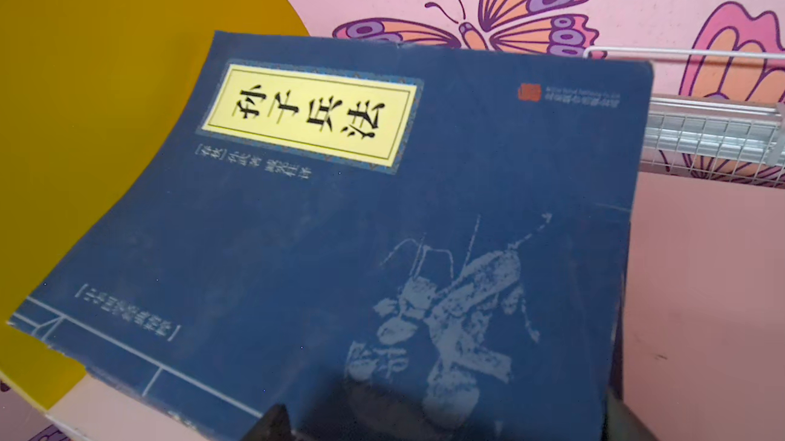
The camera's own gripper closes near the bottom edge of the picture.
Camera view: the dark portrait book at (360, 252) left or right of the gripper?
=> Left.
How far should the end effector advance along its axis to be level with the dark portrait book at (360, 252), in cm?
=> 4.3 centimeters.
